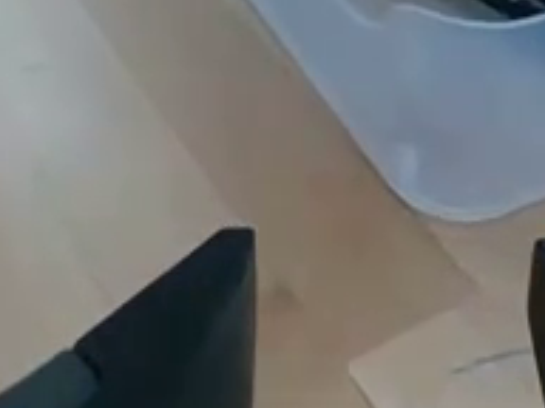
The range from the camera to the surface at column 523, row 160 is 28 cm.
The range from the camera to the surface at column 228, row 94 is 32 cm.
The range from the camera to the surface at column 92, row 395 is 7 cm.
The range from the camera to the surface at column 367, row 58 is 27 cm.
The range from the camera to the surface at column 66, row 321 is 26 cm.
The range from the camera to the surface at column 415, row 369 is 24 cm.
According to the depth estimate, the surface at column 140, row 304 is 9 cm from the camera.
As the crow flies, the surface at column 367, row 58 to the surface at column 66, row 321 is 12 cm.
